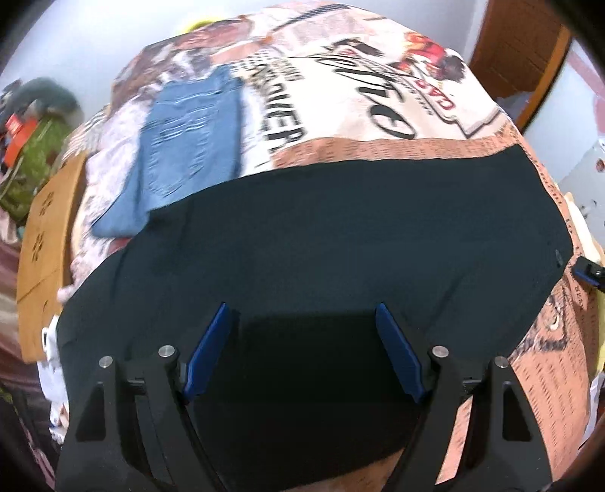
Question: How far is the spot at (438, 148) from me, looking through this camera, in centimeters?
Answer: 23.5 centimeters

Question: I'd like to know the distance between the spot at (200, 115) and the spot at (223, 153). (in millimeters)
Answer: 122 millimeters

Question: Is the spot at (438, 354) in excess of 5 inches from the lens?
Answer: no

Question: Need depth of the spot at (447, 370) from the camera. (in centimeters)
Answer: 5.9 centimeters

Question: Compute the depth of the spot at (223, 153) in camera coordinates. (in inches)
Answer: 9.2 inches

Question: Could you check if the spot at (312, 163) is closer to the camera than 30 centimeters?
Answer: yes

